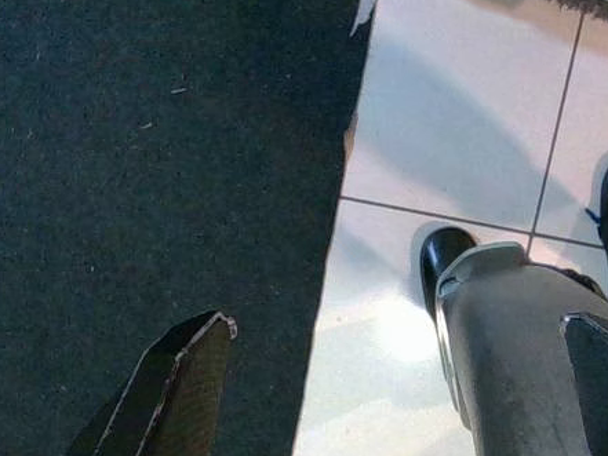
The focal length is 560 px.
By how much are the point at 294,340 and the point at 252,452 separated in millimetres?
142

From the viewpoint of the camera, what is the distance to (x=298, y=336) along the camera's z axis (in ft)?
2.039

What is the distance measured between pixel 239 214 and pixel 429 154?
0.713 ft

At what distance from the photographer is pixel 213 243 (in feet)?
2.054

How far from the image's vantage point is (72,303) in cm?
65.0

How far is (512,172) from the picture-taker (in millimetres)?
593

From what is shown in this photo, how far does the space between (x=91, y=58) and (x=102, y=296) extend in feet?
0.859

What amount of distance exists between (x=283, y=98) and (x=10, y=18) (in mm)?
312

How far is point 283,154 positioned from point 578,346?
0.529 m

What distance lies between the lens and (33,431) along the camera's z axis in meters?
0.663

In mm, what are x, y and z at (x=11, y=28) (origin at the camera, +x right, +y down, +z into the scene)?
(-317, -217, 650)

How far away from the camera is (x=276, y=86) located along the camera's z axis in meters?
0.610

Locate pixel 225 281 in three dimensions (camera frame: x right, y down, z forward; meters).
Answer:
(-0.086, 0.060, 0.626)

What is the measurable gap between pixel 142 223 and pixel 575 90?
19.52 inches

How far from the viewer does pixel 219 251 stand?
2.053 ft

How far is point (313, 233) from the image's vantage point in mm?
613

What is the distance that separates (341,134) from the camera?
60.6 cm

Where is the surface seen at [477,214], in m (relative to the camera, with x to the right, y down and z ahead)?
(0.191, -0.016, 0.598)
